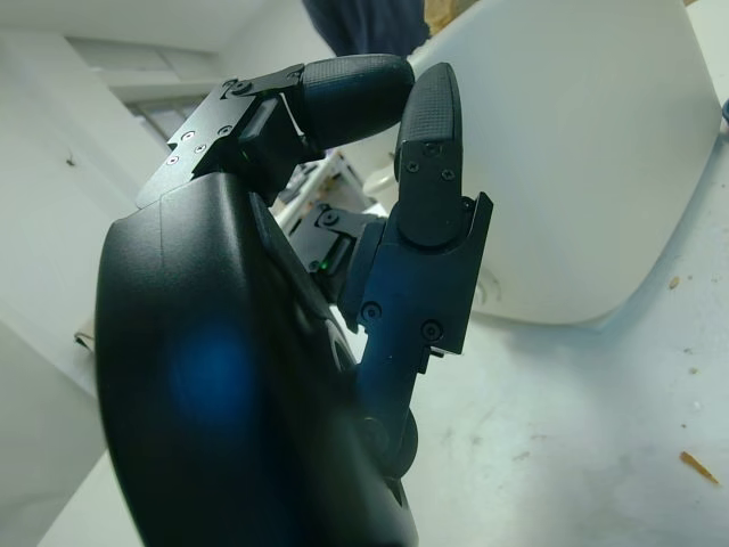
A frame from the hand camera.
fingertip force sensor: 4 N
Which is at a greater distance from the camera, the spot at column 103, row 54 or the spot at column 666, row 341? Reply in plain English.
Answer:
Looks like the spot at column 103, row 54.
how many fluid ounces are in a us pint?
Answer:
there are 16 us fluid ounces in a us pint.
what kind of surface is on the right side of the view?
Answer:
a white, slightly dirty tabletop
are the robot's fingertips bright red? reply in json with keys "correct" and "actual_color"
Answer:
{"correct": false, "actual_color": "black"}
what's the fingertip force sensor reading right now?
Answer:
the fingertip force sensor reads 4 N.
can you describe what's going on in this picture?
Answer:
a black robotic hand with jointed fingers fills much of the view, with two fingertips close together. behind it is a large smooth white panel-like object on a pale surface with a few small brown crumbs scattered around. the background looks like a bright white room, with someone or something in dark blue fabric near the top.
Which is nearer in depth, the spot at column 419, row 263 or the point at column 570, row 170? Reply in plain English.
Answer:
The spot at column 419, row 263 is closest.
